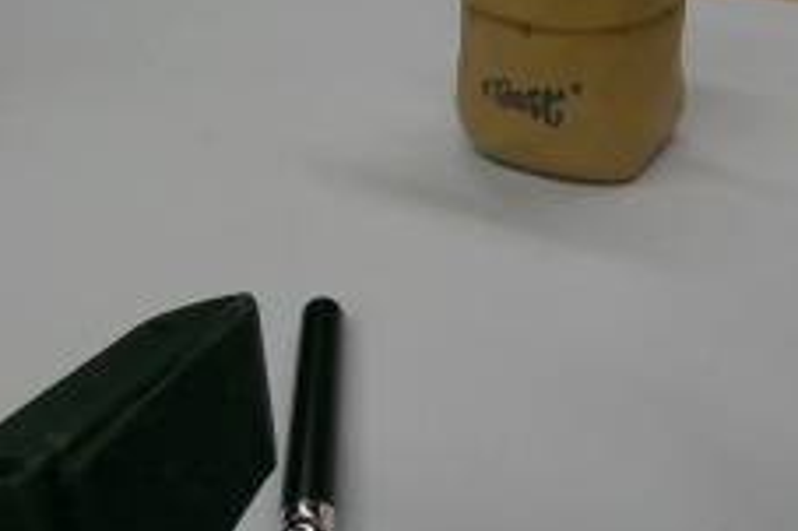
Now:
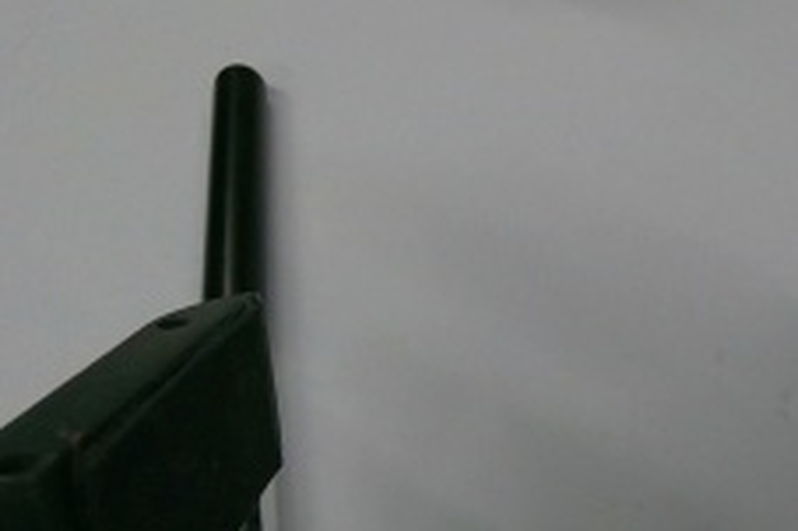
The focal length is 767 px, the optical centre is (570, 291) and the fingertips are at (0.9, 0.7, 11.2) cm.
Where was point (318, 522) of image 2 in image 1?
out of view
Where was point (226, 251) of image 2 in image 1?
[305, 447]
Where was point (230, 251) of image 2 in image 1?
[308, 448]
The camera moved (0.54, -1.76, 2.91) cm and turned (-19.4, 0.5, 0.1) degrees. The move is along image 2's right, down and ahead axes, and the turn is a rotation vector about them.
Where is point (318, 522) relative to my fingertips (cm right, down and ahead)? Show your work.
Match in image 1: out of view, so can't triangulate
Depth ~ 13.6 cm
Right of the camera = (x - centre x) * depth / focal length = (318 - 570) * 13.6 / 767 = -4.5 cm
Down from the camera = (y - centre y) * depth / focal length = (522 - 291) * 13.6 / 767 = 4.1 cm
Offset = (right, down, depth) - fingertips = (-4.5, 4.1, 13.6) - (0.9, 0.7, 11.2) = (-5.4, 3.4, 2.4) cm
Would closing now pinch that exact spot? no
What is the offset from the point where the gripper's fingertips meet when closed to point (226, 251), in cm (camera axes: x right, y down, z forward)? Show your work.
Match in image 1: (305, 447)
Lens distortion: small
Corrected for the turn = (305, 447) rotated by (19.4, -0.5, -0.1) degrees = (300, 185)
Shift in x = 300 - 226 = 74 px
Pixels from centre = 300 - 570 = -270 px
Depth = (focal length * move right - pixels from centre * move ahead) / shift = (767 * 0.54 - (-270) * 2.91) / 74 = (414.18 - (-785.7)) / 74 = 1199.88 / 74 = 16.2 cm
Right of the camera = (x - centre x) * depth / focal length = (226 - 570) * 16.2 / 767 = -7.3 cm
Down from the camera = (y - centre y) * depth / focal length = (251 - 291) * 16.2 / 767 = -0.8 cm
Offset = (right, down, depth) - fingertips = (-7.3, -0.8, 16.2) - (0.9, 0.7, 11.2) = (-8.2, -1.5, 5.0) cm
Would closing now pinch that exact spot? no
